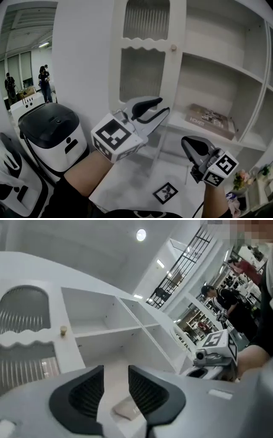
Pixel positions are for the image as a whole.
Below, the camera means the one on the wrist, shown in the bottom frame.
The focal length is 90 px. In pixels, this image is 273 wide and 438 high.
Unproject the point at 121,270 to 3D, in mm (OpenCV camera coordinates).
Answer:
(-742, -3225, 4564)

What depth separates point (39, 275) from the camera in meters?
0.602

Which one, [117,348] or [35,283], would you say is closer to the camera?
[35,283]

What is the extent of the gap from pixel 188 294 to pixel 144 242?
11.297 feet

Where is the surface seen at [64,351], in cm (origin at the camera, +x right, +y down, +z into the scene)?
(-17.8, 6.2, 18.8)

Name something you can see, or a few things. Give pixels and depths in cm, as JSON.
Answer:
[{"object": "knob", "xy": [64, 330], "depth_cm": 20.3}]

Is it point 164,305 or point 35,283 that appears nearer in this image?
point 35,283

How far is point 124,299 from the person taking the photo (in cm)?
75.5

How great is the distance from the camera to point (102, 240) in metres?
2.943

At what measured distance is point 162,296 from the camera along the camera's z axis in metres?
4.392

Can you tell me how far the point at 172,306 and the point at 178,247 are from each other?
3.527 m

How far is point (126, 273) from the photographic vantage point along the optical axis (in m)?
4.714

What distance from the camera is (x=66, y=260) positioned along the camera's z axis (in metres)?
2.716

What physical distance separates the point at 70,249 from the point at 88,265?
1.129 metres

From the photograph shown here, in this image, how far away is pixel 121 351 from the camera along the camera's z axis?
0.645m

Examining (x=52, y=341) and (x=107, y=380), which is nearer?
(x=52, y=341)

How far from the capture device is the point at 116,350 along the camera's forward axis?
61.7 cm

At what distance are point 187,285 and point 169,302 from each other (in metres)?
1.035
